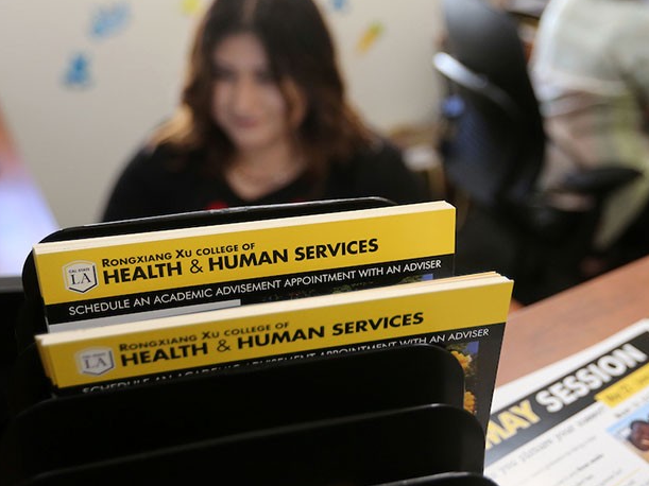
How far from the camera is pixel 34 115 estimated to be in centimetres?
204

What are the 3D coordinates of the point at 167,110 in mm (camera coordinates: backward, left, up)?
(-2263, 545, 458)

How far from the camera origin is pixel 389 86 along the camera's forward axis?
267 cm

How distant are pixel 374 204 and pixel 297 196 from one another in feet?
2.82

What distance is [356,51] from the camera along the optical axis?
2495 mm

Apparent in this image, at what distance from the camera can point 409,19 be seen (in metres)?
2.57

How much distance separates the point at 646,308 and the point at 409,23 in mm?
1990

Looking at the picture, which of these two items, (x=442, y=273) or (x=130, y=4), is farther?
(x=130, y=4)

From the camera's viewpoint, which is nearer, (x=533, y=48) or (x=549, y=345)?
(x=549, y=345)

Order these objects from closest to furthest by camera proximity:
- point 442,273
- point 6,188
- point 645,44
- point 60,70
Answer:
point 442,273, point 6,188, point 645,44, point 60,70

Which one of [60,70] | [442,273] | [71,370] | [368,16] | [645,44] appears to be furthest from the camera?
[368,16]

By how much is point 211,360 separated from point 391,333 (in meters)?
0.12

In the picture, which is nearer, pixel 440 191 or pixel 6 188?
pixel 6 188

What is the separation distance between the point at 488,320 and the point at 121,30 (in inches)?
74.5

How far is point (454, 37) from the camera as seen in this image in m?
1.70

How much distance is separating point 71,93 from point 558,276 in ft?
5.57

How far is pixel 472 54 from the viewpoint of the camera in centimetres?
165

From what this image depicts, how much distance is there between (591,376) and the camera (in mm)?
719

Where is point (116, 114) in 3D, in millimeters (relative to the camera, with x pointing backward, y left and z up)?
(-2172, 694, 430)

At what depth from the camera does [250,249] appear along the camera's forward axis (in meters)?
0.41

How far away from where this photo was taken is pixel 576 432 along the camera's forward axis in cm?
65

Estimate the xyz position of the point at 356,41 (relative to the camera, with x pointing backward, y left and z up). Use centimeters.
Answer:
(-247, -12, 76)

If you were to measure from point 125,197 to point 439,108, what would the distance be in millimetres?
1845
